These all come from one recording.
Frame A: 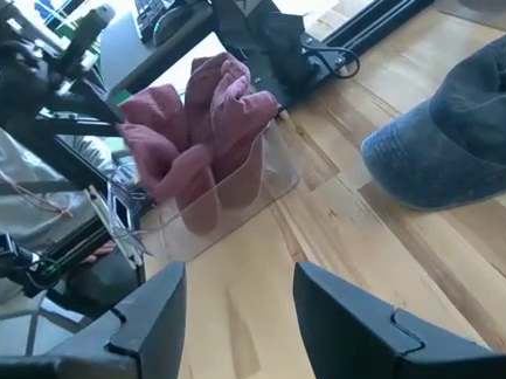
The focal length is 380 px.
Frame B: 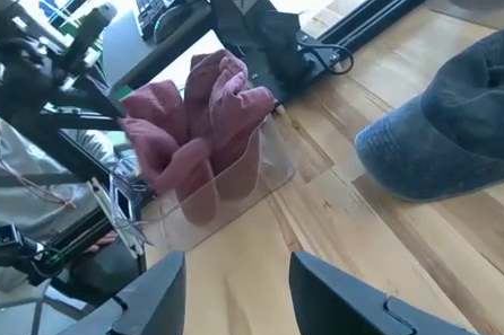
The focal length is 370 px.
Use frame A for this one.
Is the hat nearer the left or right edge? right
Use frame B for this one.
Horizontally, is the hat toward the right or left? right
